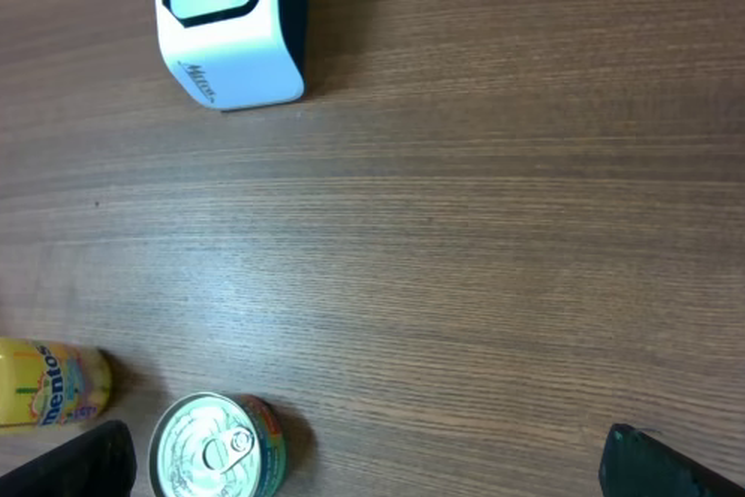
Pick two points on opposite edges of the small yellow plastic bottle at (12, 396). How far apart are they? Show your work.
Real size ≈ 5.4 cm
Opposite edges: (12, 339), (12, 431)
Size in pixels = 431 - 339 = 92 px
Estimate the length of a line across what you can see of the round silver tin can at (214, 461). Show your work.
Real size ≈ 8.0 cm
Opposite edges: (150, 461), (284, 461)
Size in pixels = 284 - 150 = 134 px
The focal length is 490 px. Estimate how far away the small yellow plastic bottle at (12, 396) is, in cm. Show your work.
Depth = focal length × real size / size in pixels = 490 × 5.4 / 92 = 28.8 cm
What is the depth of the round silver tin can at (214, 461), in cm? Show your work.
Depth = focal length × real size / size in pixels = 490 × 8.0 / 134 = 29.3 cm
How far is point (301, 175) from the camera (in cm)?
33.3
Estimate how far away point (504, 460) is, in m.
0.254
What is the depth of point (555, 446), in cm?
24.9
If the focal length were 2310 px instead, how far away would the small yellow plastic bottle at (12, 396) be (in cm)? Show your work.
Depth = focal length × real size / size in pixels = 2310 × 5.4 / 92 = 135.6 cm
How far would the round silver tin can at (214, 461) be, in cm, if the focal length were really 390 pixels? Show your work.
Depth = focal length × real size / size in pixels = 390 × 8.0 / 134 = 23.3 cm
